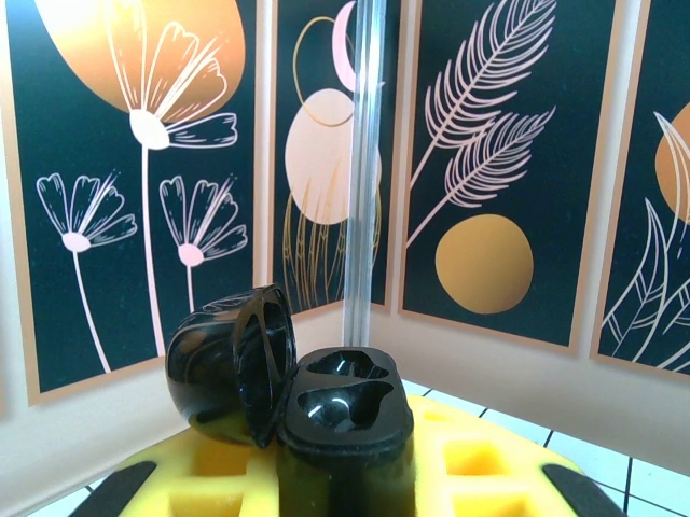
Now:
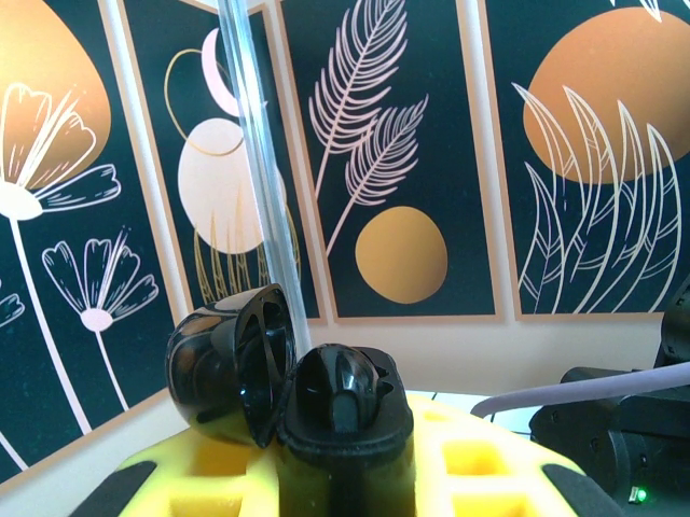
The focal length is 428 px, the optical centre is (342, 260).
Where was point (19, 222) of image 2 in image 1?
[149, 150]
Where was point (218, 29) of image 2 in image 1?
[354, 2]
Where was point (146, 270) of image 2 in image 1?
[240, 220]
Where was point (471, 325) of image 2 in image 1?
[539, 351]
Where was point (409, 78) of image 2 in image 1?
[539, 86]
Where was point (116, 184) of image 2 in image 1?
[234, 133]
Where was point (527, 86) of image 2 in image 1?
[671, 119]
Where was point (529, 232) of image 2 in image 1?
[630, 271]
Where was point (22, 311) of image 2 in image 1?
[134, 232]
